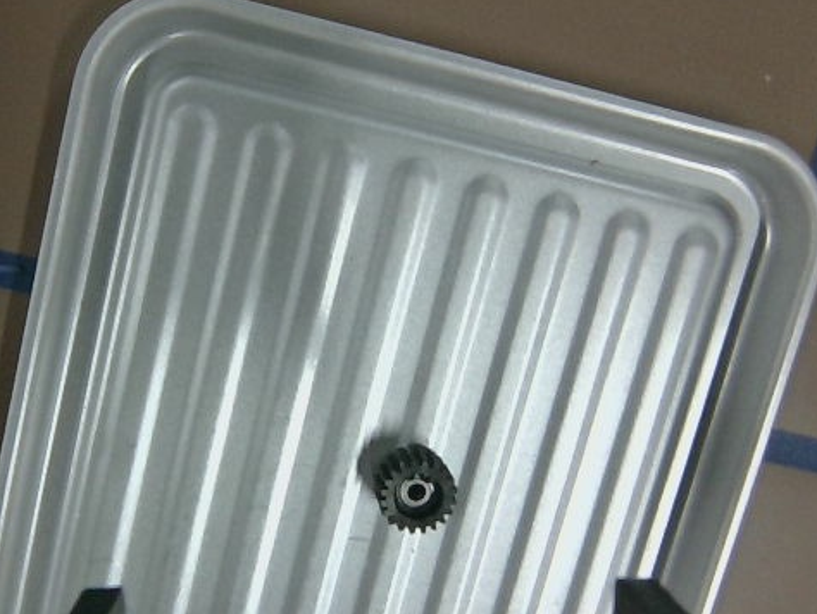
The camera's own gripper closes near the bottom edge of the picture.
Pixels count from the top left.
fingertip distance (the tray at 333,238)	3.8 inches
